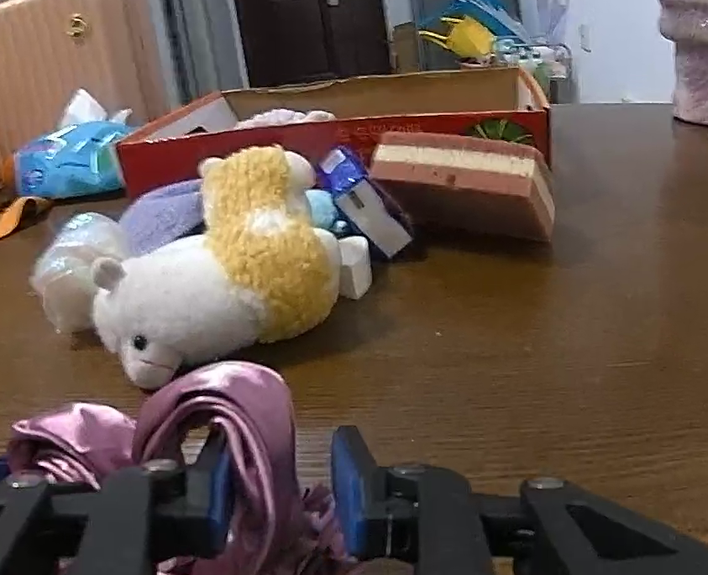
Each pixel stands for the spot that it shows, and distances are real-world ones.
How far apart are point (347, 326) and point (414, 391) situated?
0.211 feet

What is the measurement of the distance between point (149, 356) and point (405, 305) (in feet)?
0.430

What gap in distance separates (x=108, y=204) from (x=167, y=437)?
0.472 meters

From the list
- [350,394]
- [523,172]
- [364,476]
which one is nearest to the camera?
[364,476]

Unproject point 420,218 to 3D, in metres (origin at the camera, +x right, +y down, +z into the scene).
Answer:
(0.041, -0.042, 0.381)

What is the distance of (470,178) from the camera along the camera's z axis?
1.088 ft

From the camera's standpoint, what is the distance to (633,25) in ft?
4.431

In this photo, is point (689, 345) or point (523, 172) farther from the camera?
point (523, 172)

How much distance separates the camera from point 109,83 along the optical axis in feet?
2.100

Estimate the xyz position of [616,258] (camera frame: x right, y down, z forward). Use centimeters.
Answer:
(15.4, -1.7, 34.2)

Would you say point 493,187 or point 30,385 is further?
point 493,187

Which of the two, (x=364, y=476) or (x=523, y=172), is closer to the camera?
(x=364, y=476)

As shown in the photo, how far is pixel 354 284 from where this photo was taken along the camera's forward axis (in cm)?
32.8

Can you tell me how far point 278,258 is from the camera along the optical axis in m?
0.269

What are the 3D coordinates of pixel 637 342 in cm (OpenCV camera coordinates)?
(13.0, 2.5, 26.4)

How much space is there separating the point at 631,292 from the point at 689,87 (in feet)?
1.432

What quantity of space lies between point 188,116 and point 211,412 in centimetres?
48.8

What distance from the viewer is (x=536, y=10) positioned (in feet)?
7.919

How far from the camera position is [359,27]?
449.8 cm

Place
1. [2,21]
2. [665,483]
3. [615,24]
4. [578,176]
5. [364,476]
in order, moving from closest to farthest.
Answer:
[364,476] < [665,483] < [578,176] < [2,21] < [615,24]

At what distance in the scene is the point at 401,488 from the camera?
0.100 metres

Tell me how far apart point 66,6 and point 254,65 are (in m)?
4.352

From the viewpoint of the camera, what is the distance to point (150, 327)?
0.261 meters
